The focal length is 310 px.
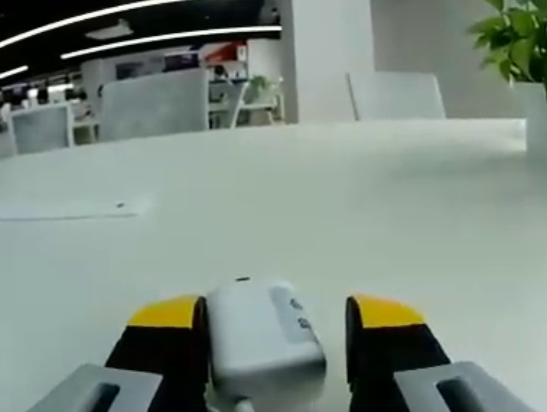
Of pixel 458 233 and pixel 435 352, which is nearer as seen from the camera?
pixel 435 352

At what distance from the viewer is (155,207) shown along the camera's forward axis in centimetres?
29.7

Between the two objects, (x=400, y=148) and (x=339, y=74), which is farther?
(x=339, y=74)

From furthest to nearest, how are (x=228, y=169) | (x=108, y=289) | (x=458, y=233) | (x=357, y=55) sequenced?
1. (x=357, y=55)
2. (x=228, y=169)
3. (x=458, y=233)
4. (x=108, y=289)

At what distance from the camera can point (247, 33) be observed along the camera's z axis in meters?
4.017

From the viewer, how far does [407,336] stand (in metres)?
0.079

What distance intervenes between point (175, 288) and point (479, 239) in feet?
0.710

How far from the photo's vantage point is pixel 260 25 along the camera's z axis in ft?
13.016

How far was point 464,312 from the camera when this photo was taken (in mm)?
130

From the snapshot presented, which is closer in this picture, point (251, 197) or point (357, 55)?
point (251, 197)

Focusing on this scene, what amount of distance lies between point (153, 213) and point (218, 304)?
20.5 centimetres

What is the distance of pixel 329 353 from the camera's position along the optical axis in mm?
124

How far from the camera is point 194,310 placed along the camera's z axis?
10.0cm

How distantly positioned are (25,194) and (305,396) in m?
0.473

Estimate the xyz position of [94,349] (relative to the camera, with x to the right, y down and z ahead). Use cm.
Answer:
(-8.7, 7.4, 12.1)

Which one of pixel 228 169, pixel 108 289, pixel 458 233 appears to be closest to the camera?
pixel 108 289

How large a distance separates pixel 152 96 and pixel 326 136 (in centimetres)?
71.0

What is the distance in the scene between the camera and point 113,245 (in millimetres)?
223

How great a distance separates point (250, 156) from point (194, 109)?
1.999 ft

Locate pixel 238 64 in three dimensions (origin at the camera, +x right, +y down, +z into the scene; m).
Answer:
(-0.516, -2.054, 4.097)

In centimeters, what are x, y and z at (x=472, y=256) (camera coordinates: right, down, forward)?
(13.5, 3.9, 17.6)

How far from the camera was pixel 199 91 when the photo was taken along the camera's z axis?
0.979m

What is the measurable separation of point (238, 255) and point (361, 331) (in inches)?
5.25
